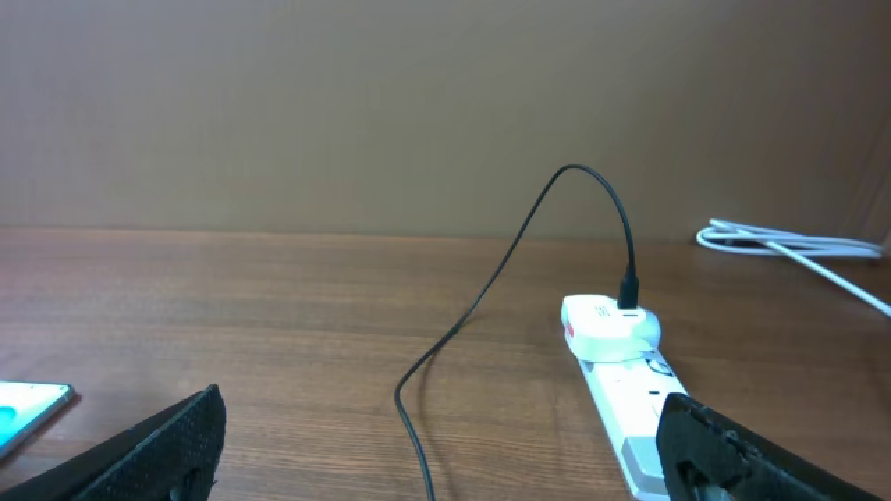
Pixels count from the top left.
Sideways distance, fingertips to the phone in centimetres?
Left by 31.5 centimeters.
